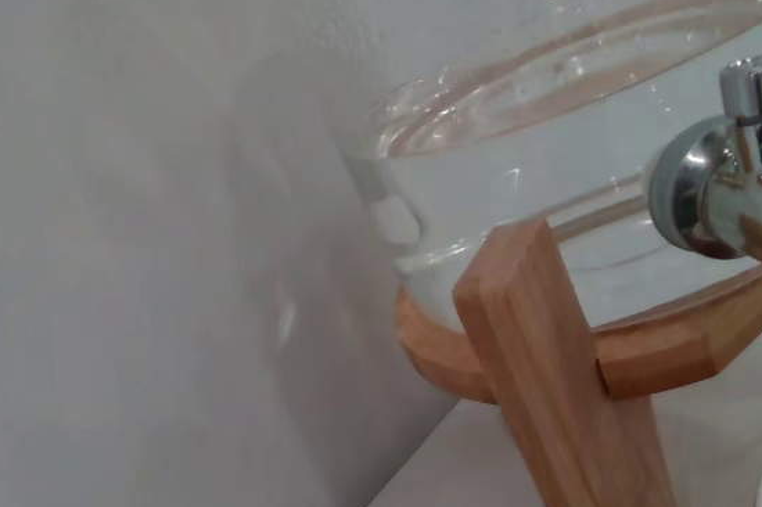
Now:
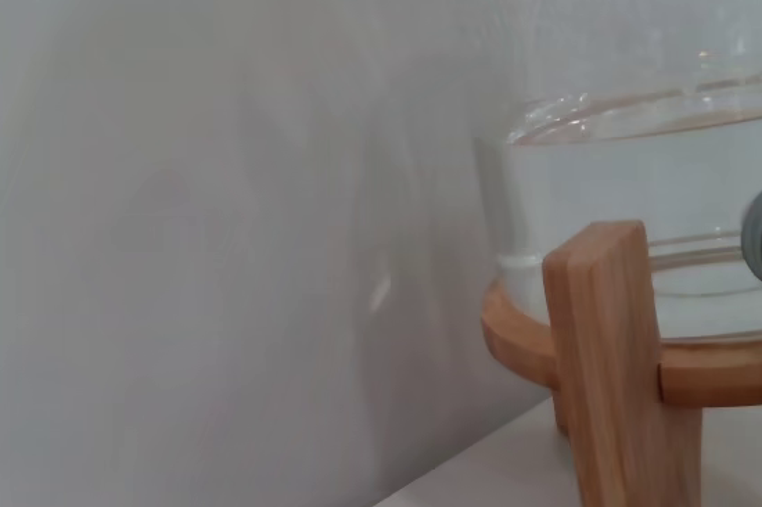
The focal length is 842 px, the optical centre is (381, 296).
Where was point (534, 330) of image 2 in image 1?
[454, 342]
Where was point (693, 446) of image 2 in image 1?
[648, 426]
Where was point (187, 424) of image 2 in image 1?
out of view
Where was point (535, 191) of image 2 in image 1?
[422, 203]
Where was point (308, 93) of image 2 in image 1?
[149, 133]
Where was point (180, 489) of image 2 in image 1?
out of view
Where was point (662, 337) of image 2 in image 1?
[592, 328]
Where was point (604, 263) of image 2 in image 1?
[518, 280]
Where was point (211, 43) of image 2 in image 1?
[23, 108]
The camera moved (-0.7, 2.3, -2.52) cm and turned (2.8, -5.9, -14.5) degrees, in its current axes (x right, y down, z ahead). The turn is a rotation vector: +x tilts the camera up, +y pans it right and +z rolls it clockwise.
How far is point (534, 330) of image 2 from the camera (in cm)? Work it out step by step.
Match in image 1: (454, 342)
Lens distortion: small
Without the rotation = (454, 342) rotated by (-2.8, 5.9, 14.5) degrees = (523, 412)
Parallax in y = 412 − 330 = 82 px
Pixels from centre = 412 − 296 = 116 px
Depth = (focal length × move down − pixels from centre × move ahead) / parallax = (842 × 2.3 − 116 × (-2.52)) / 82 = (1936.6 − (-292.32)) / 82 = 2228.92 / 82 = 27.2 cm
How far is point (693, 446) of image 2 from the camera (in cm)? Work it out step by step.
Match in image 1: (648, 426)
Lens distortion: small
Without the rotation = (648, 426) rotated by (-2.8, 5.9, 14.5) degrees = (700, 551)
Parallax in y = 551 − 446 = 105 px
Pixels from centre = 551 − 296 = 255 px
Depth = (focal length × move down − pixels from centre × move ahead) / parallax = (842 × 2.3 − 255 × (-2.52)) / 105 = (1936.6 − (-642.6)) / 105 = 2579.2 / 105 = 24.6 cm
